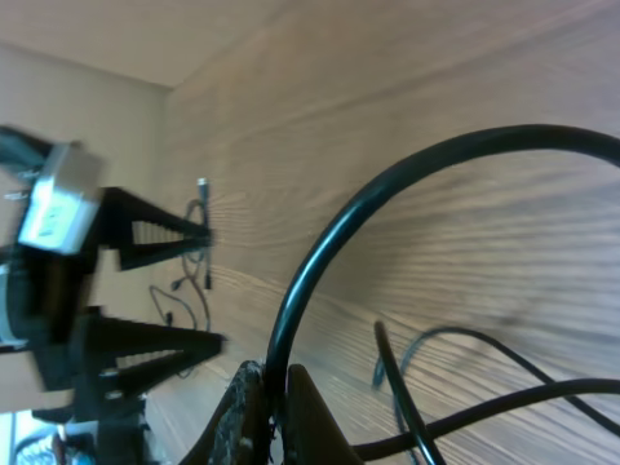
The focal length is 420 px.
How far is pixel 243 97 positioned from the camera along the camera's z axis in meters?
0.654

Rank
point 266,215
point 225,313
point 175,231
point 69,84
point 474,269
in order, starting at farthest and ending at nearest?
point 69,84, point 225,313, point 266,215, point 474,269, point 175,231

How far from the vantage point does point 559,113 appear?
0.916 feet

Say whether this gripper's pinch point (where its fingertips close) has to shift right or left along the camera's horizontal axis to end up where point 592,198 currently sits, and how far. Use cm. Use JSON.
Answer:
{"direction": "right", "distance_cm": 17.6}

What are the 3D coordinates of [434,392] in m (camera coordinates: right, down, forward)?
(0.100, 0.128, 0.344)

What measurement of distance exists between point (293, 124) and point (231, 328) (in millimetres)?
323

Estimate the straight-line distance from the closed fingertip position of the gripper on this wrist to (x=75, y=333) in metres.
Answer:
0.148

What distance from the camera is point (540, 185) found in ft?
0.942

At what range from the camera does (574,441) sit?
0.864ft

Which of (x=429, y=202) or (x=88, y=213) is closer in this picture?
(x=88, y=213)

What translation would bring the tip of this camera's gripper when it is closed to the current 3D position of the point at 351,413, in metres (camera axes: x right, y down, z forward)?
(0.047, 0.146, 0.325)

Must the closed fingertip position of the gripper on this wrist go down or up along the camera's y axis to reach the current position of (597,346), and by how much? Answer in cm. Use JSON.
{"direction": "down", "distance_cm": 3.3}

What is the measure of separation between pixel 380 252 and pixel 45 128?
33.18 inches

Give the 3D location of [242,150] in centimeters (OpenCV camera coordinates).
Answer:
(-10.7, -12.8, 64.8)

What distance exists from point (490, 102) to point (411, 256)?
13.6 centimetres

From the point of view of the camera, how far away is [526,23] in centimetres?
30.0

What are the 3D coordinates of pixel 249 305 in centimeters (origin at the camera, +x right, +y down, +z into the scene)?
(-8.8, 10.5, 60.0)

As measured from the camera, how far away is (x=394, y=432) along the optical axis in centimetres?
37.5

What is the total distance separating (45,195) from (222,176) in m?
0.527

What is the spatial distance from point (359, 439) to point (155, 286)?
0.720 meters

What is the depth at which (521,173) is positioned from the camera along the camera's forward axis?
298mm

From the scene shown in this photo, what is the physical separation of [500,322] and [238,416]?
0.280m

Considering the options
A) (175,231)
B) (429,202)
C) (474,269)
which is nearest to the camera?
(175,231)

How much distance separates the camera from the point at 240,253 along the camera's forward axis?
633 millimetres

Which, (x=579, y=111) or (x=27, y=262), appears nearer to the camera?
(x=27, y=262)

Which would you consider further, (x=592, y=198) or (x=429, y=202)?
(x=429, y=202)

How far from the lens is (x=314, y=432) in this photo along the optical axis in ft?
0.207
